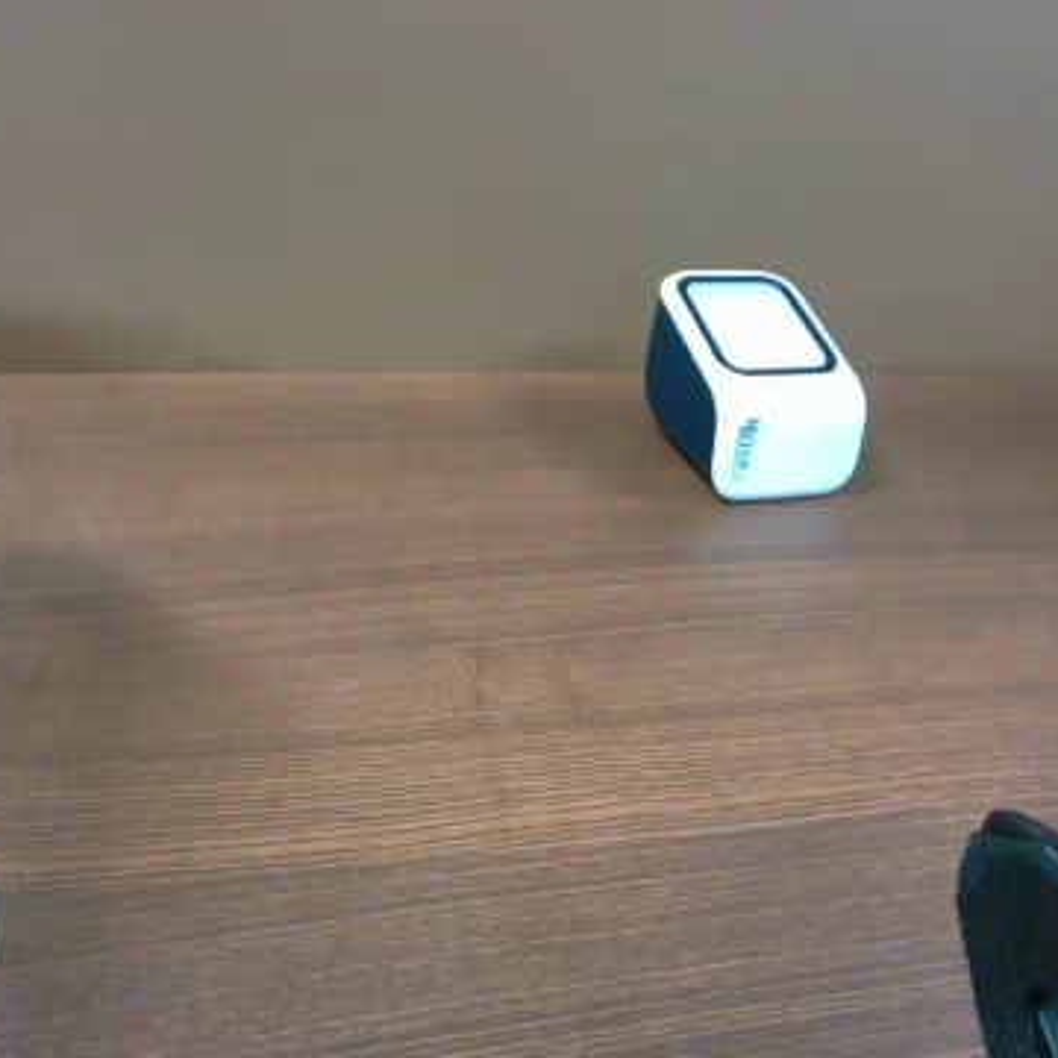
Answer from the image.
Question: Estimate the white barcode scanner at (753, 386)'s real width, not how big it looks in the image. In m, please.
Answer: 0.113 meters.

